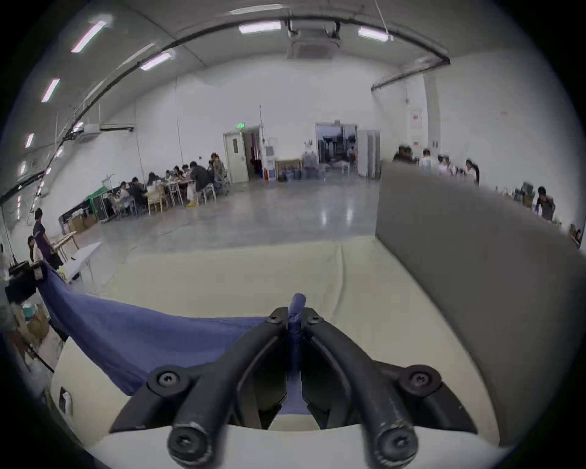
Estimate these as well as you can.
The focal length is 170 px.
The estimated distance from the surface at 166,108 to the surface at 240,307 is 27.3 feet.
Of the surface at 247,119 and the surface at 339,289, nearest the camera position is the surface at 339,289.
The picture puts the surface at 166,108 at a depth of 14.9 feet.
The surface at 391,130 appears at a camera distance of 18.4 feet.
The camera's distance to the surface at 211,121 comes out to 17.0 feet.
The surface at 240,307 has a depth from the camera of 2.2 feet.
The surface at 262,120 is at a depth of 17.7 feet.
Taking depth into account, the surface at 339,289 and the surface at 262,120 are 21.5 feet apart.
